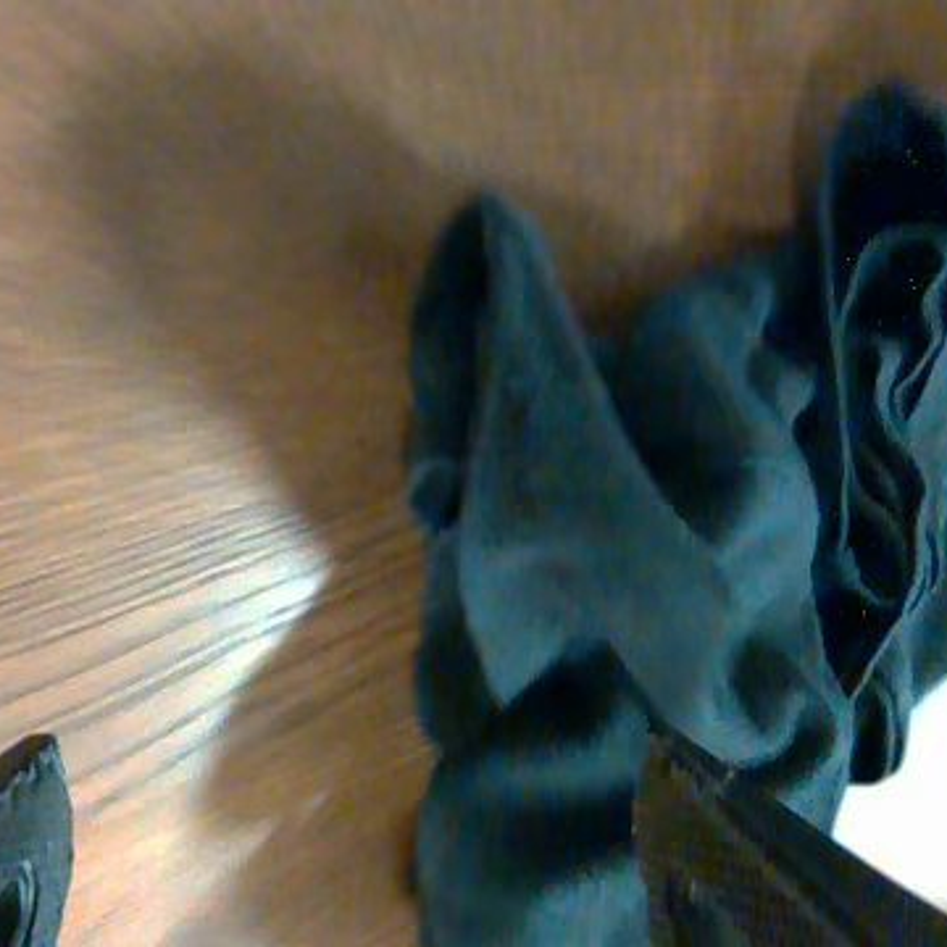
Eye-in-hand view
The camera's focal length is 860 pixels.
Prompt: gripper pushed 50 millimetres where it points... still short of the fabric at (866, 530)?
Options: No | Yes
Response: Yes

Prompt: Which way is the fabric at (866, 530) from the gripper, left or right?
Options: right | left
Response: right

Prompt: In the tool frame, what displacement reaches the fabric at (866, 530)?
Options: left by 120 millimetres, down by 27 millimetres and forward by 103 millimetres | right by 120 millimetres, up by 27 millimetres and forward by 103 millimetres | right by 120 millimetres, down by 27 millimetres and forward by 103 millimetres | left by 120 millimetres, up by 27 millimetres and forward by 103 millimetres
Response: right by 120 millimetres, down by 27 millimetres and forward by 103 millimetres

